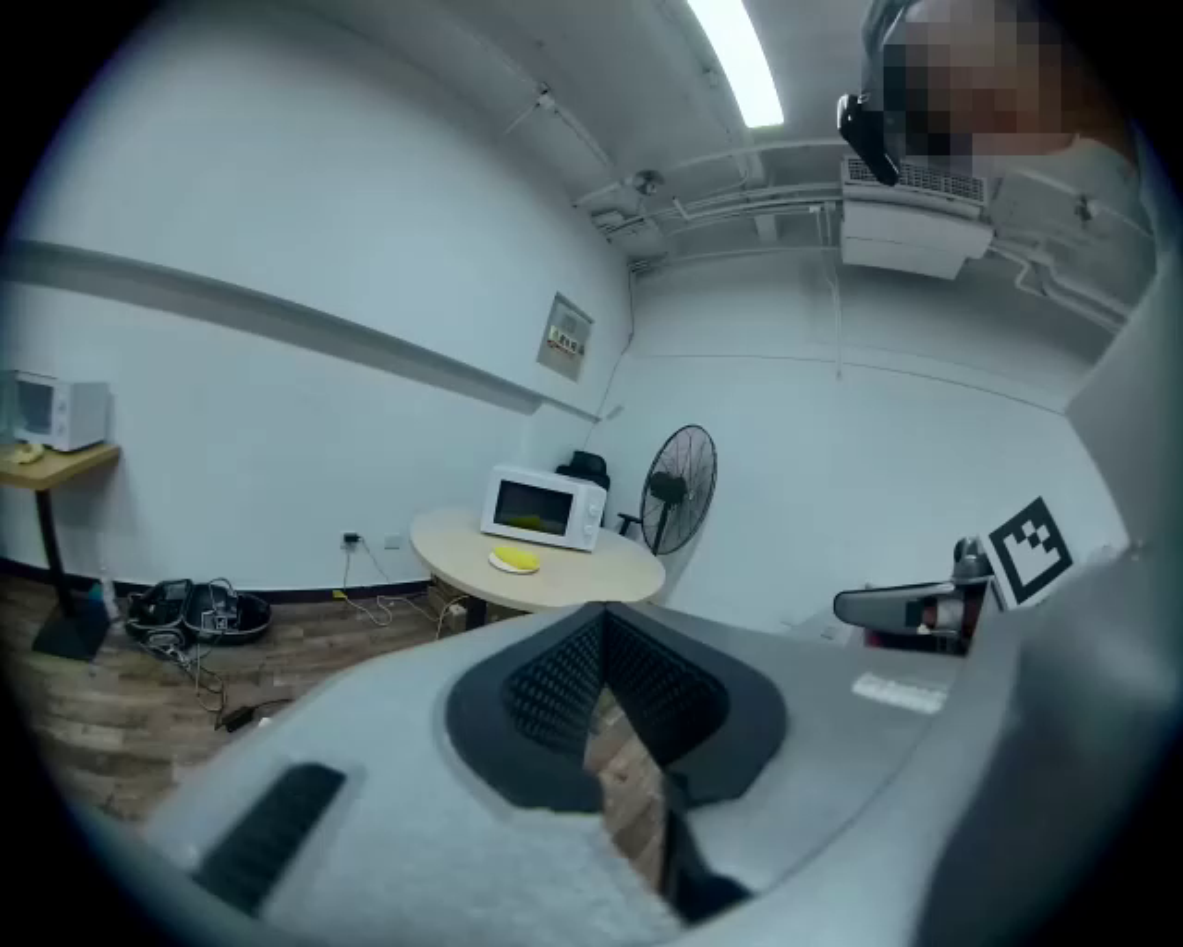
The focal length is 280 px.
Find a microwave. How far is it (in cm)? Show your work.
Location: (527, 504)
Opposite edges: (487, 497), (600, 518)
Apparent size = √((600 − 487)² + (518 − 497)²) = 115 px
Physical size ≈ 42.5 cm
Distance from the camera = focal length × physical size ÷ apparent size = 280 × 42.5 ÷ 115 = 103.5 cm
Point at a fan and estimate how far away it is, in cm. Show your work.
Location: (679, 481)
Opposite edges: (649, 473), (706, 508)
Apparent size = √((706 − 649)² + (508 − 473)²) = 67 px
Physical size ≈ 38.9 cm
Distance from the camera = focal length × physical size ÷ apparent size = 280 × 38.9 ÷ 67 = 162.6 cm
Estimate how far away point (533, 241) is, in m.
1.54
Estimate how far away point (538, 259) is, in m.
1.62
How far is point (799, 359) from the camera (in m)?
1.65
